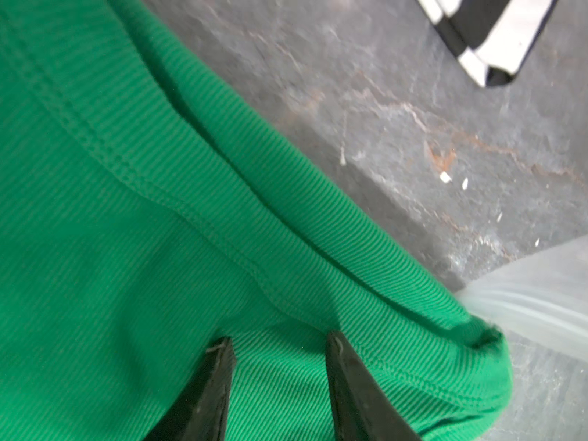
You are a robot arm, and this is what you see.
Nearer to camera: the spot at pixel [465, 207], or the spot at pixel [110, 42]?
The spot at pixel [110, 42].

The spot at pixel [554, 352] farther than the spot at pixel [487, 370] by in cm?
5.8 cm.

Give me the depth of the spot at pixel [22, 261]. Answer in cm.
6.7 cm.

Pick the nearer of the spot at pixel [104, 136] and the spot at pixel [301, 149].
The spot at pixel [104, 136].

Measure how far the spot at pixel [301, 149] and the spot at pixel [110, 42] are from each other. Answer in cm.
6.7 cm.

In the actual world, the spot at pixel [104, 136] is how far from the spot at pixel [487, 370] in cm?
17.6 cm.

